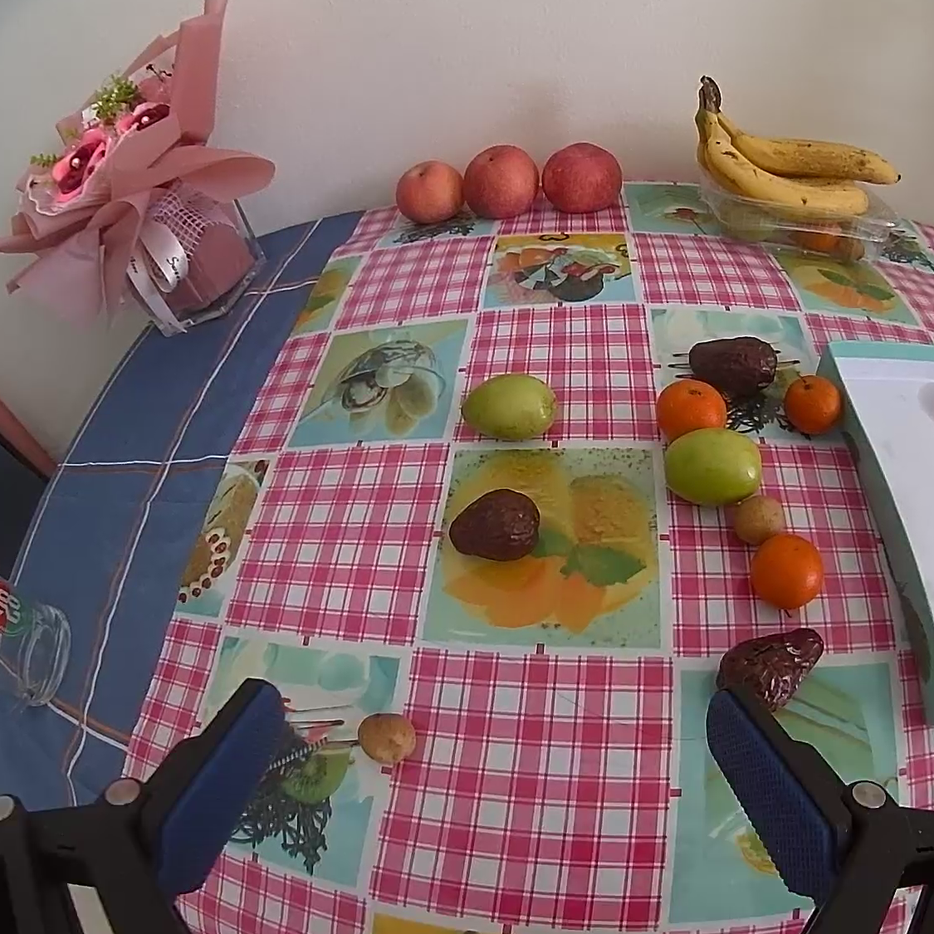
<question>Looking at the picture, what's the actual width of the small brown fruit at (498, 528)?</question>
<answer>approx. 4.0 centimetres</answer>
<question>At what distance from the camera does the small brown fruit at (498, 528) appear?</question>
<answer>approx. 23.4 centimetres</answer>
<question>the depth at the small tan fruit at (756, 520)?</question>
<answer>approx. 21.6 centimetres</answer>
